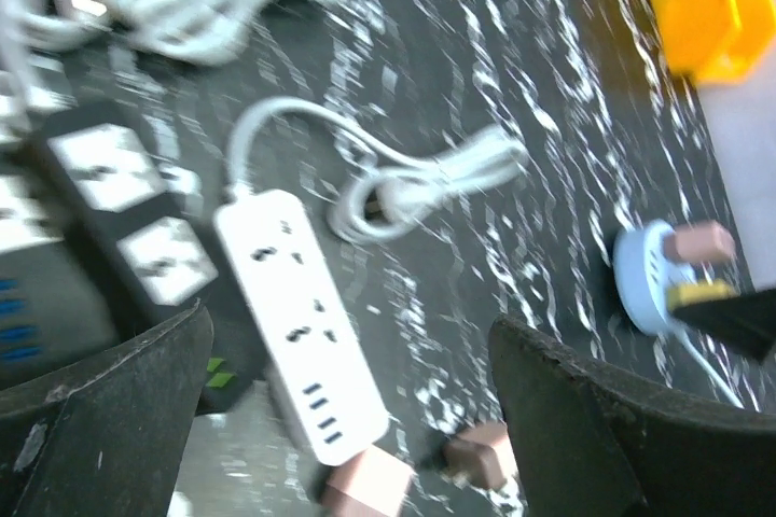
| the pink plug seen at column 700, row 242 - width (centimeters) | 4 |
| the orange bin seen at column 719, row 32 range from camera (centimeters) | 52 |
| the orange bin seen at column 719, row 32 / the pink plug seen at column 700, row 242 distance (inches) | 11 |
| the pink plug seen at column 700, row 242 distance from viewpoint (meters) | 0.43 |
